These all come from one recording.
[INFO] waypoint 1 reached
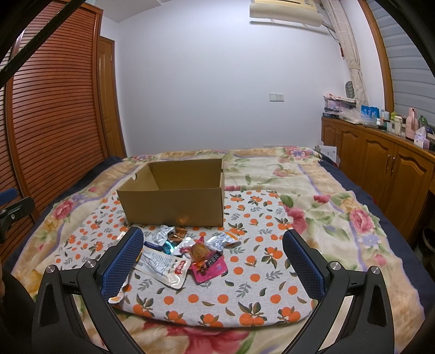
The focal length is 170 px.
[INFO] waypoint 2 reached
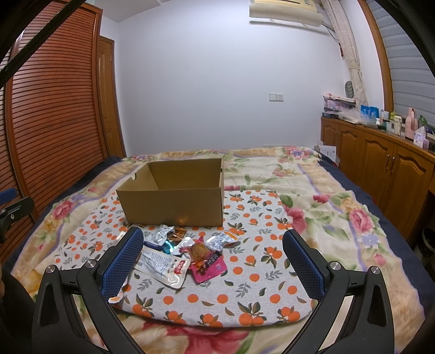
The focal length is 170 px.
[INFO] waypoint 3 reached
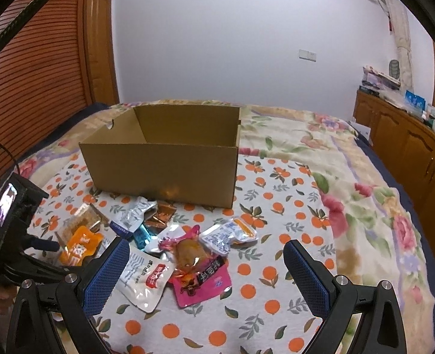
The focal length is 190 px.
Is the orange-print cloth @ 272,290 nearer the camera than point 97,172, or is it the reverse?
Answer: orange-print cloth @ 272,290
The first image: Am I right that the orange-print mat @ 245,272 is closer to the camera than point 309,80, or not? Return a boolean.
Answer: true
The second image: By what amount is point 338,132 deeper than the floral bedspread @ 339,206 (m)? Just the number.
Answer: 0.839
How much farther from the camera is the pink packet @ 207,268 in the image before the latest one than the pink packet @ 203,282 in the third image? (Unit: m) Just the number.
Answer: 0.113
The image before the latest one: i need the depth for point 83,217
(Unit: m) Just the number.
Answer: 0.509
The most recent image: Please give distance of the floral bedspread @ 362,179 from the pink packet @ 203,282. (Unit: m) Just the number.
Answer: 0.581
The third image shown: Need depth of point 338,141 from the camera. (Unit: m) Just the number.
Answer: 0.707
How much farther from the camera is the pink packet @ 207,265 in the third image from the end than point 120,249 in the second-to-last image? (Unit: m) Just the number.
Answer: 0.238
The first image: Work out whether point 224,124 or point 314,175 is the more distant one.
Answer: point 224,124
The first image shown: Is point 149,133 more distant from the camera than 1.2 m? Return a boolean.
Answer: true
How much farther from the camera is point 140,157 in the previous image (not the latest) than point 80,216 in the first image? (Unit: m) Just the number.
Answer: 0.700
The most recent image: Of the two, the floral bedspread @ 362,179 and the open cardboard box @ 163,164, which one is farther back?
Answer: floral bedspread
